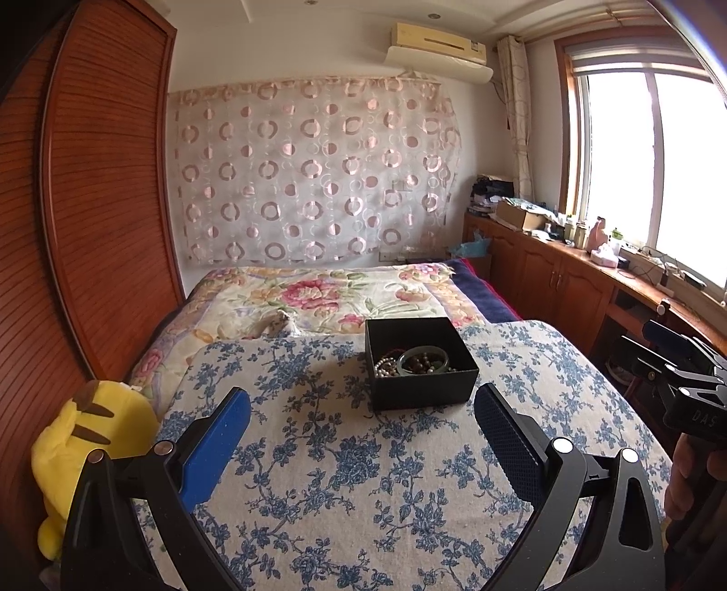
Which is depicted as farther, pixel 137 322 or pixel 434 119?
pixel 434 119

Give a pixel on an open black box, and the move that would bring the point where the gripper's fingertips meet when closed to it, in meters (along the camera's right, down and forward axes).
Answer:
[421,382], offset (0.066, 0.048, 0.175)

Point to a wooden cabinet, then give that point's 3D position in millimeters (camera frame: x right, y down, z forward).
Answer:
(568, 267), at (1127, -228, 1227)

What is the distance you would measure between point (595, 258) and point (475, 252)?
0.917m

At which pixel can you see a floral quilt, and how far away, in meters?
[326,295], 1.253 meters

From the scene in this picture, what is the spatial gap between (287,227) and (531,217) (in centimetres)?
176.7

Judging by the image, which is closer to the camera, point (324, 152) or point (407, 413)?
point (407, 413)

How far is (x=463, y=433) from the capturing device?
0.290m

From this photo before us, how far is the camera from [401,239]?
2231mm

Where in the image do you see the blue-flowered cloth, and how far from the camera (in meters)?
[345, 454], 0.270 meters

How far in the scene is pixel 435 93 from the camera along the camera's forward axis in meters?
1.694

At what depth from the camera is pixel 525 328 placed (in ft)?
1.597

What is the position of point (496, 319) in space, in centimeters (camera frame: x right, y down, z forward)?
(55.7, 4.2, 107.5)

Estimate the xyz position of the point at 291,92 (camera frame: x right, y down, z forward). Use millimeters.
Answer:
(-532, -1592, 1554)

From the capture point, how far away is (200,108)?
4.723ft

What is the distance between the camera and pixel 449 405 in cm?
33.2

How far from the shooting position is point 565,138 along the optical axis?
1.329 meters

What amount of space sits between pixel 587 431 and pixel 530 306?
1.529m

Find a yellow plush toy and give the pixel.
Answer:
(86, 450)

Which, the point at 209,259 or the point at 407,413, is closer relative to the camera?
the point at 407,413

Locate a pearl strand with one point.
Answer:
(385,364)

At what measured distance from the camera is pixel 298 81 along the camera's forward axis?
1517mm

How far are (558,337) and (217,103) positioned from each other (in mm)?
2402
